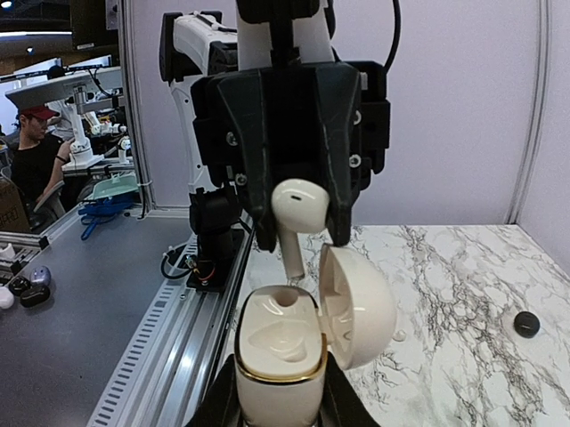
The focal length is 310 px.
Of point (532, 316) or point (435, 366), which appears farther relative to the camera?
point (532, 316)

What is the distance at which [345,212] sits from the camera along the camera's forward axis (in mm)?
85

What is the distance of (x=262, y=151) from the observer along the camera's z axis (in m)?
0.098

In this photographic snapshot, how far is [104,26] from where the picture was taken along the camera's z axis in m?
0.671

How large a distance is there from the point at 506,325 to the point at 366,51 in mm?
590

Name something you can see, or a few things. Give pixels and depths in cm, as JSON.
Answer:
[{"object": "cream charging case", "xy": [276, 356], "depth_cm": 6.6}, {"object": "cream earbud", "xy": [298, 212], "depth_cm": 8.4}]

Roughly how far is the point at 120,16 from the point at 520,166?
1.098 metres

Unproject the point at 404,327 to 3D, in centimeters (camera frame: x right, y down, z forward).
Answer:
(18.9, 17.2, 40.6)

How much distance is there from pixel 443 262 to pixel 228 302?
414mm

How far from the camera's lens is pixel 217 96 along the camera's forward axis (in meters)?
0.125

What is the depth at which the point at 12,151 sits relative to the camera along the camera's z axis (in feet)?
4.171

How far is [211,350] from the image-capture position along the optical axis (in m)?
0.384

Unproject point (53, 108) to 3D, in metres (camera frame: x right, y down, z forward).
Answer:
(-1.283, -0.588, 1.371)

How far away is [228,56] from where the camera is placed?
0.260 meters

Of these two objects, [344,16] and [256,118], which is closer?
[256,118]

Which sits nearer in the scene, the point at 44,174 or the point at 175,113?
the point at 175,113

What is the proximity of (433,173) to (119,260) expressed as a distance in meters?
0.744

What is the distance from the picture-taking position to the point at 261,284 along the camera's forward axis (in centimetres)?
51.3
